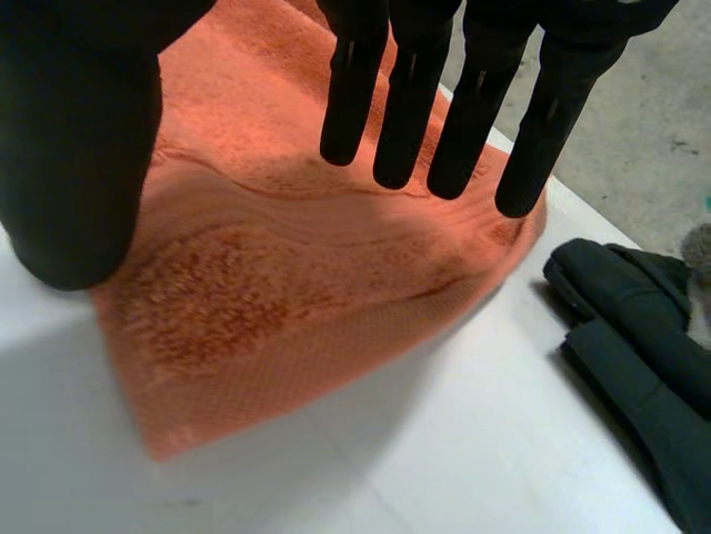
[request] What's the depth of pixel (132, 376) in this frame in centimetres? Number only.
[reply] 8.6
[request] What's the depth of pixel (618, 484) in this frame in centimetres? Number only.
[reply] 14.2
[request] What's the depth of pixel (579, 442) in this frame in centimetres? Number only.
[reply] 14.5
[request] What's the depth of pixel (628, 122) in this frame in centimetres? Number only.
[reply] 50.6
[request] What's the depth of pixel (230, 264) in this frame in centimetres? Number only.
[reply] 11.1
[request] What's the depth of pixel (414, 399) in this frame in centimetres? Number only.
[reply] 12.0
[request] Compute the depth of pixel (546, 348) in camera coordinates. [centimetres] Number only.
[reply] 17.7
